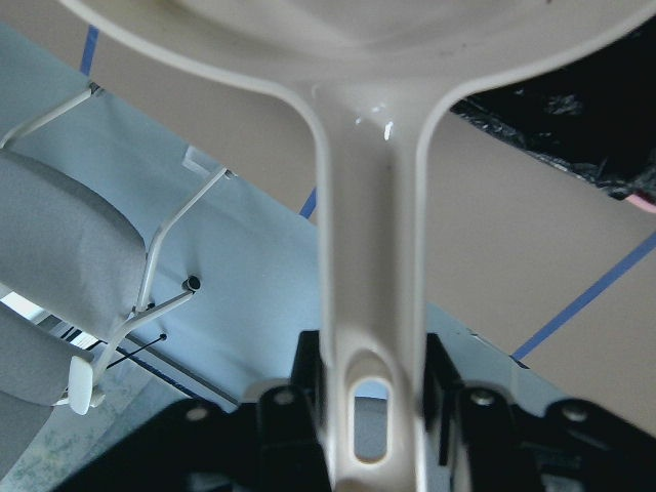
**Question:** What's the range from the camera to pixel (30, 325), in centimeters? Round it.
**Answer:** 126 centimeters, roughly.

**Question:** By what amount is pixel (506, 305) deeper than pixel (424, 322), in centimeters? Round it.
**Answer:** About 27 centimeters further away.

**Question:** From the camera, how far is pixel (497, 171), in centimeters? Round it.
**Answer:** It's roughly 37 centimeters from the lens.

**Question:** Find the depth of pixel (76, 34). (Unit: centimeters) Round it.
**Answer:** Somewhere near 42 centimeters.

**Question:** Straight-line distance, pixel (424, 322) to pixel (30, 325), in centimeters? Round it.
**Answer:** Somewhere around 141 centimeters.

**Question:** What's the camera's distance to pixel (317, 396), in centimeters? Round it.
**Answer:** It's roughly 12 centimeters from the lens.

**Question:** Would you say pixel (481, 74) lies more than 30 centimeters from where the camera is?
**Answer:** no

